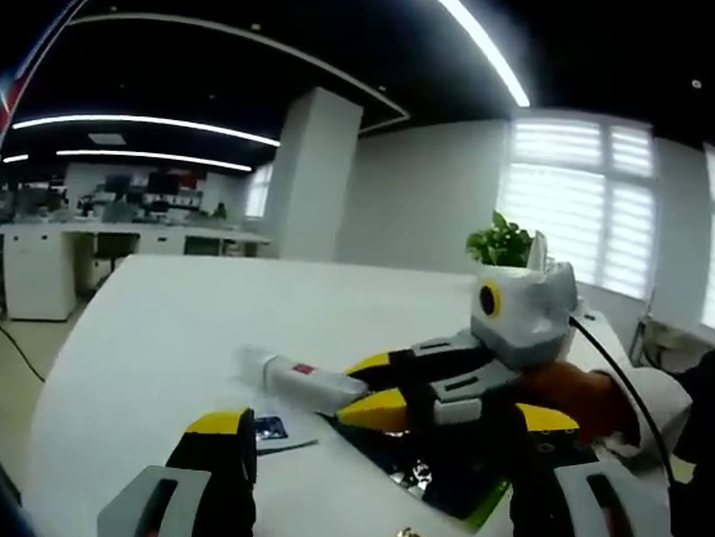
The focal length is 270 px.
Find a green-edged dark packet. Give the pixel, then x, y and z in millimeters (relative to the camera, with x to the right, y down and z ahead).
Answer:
[461,482], at (65, 138, 126)

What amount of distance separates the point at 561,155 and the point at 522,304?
2.919 m

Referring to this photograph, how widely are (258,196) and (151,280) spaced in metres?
5.214

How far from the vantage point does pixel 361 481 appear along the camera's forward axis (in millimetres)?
129

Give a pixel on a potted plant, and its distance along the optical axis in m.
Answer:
(504, 239), 1.081 m

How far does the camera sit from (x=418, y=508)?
0.352 feet

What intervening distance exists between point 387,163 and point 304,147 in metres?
1.363

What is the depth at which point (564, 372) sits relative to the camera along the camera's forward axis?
159 mm

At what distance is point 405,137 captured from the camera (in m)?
3.453

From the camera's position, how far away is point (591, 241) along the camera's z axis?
71.03 inches

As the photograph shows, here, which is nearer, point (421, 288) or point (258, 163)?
point (421, 288)

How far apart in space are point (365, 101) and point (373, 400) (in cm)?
364.4

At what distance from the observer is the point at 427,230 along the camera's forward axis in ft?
10.298

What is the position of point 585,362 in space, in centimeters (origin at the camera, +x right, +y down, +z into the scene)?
(44.8, 17.8, 37.0)

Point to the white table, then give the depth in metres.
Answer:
[174,322], 0.300 metres

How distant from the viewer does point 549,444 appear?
58 millimetres

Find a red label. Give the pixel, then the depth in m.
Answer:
(303, 368), 0.213 m

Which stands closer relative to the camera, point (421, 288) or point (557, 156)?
point (421, 288)

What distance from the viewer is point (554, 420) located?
0.071m

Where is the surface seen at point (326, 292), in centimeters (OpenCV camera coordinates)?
(-7.5, 5.6, 64.1)

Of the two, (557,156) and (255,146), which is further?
(255,146)
